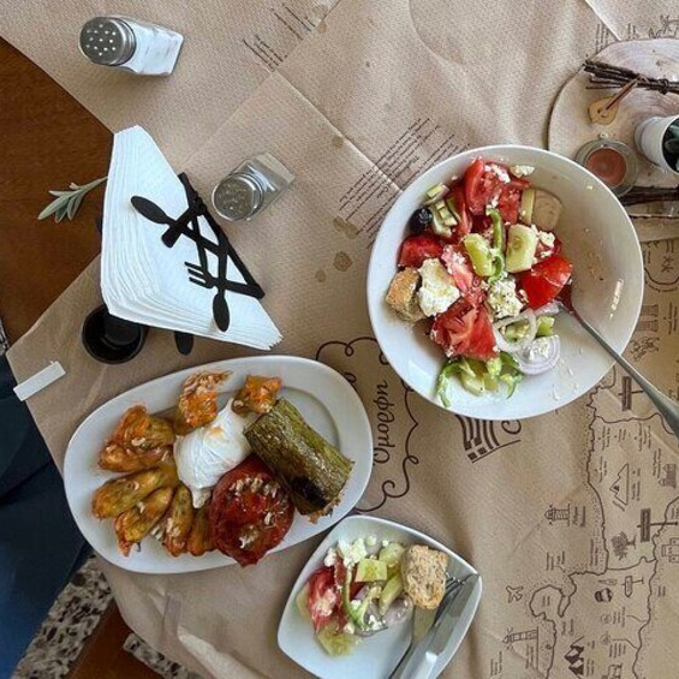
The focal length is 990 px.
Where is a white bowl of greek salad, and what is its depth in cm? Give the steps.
Position in the image: (502, 283)
Endpoints: (406, 381), (599, 182)
Size in pixels = √((599 - 406)² + (381 - 182)²) = 277 px
Physical size ≈ 22.7 cm
Depth = focal length × physical size / size in pixels = 990 × 22.7 / 277 = 81.1 cm
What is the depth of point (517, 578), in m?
0.93
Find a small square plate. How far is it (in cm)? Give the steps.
Position in the image: (377, 644)
Endpoints: (296, 661), (450, 551)
Size in pixels = √((450 - 296)² + (661 - 551)²) = 189 px
Physical size ≈ 17.3 cm
Depth = focal length × physical size / size in pixels = 990 × 17.3 / 189 = 90.6 cm
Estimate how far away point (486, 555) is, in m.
0.92
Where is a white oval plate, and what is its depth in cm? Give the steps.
Position in the image: (162, 397)
Endpoints: (69, 500), (362, 406)
Size in pixels = √((362 - 69)² + (500 - 406)²) = 308 px
Physical size ≈ 26.9 cm
Depth = focal length × physical size / size in pixels = 990 × 26.9 / 308 = 86.5 cm
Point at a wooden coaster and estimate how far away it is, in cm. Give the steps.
Position in the image: (637, 111)
Endpoints: (623, 43), (678, 236)
Size in pixels = √((678 - 623)² + (236 - 43)²) = 201 px
Physical size ≈ 17.7 cm
Depth = focal length × physical size / size in pixels = 990 × 17.7 / 201 = 87.2 cm
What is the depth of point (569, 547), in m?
0.93
